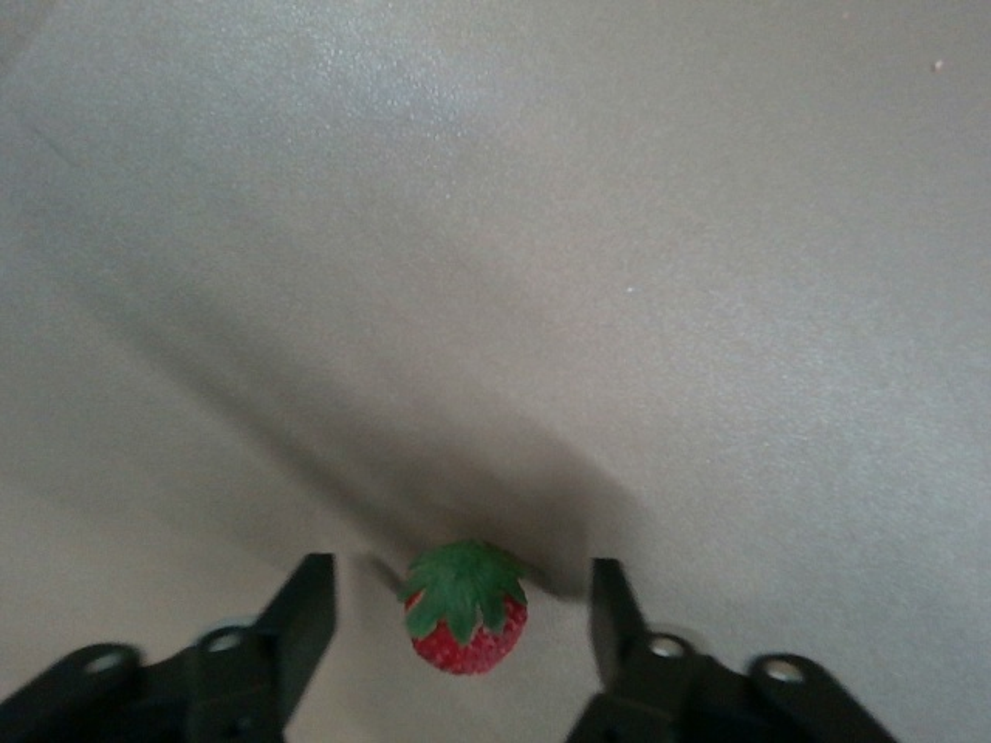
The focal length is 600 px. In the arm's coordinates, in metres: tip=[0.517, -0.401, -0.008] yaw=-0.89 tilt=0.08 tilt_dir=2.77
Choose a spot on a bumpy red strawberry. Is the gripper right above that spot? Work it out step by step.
Bumpy red strawberry: pixel (463, 607)
Where the gripper would land: (462, 604)
Gap right in the picture ≈ 0.003 m
Gap up in the picture ≈ 0.010 m
Picture right, in the arm's axes = (cos(yaw), sin(yaw)) = (cos(-0.89), sin(-0.89)) = (0.629, -0.777)
Picture up, in the arm's axes = (-sin(yaw), cos(yaw)) = (0.777, 0.629)
Move = gap right × picture right + gap up × picture up = 0.003 × (0.629, -0.777) + 0.010 × (0.777, 0.629) = (0.010, 0.004) m
Target = tip + move = (0.517, -0.401) + (0.010, 0.004) = (0.527, -0.397) m
Length of the move = √(0.010² + 0.004²) = 0.011 m
Lined up (within 0.02 m)? 0.011 < 0.02, so yes
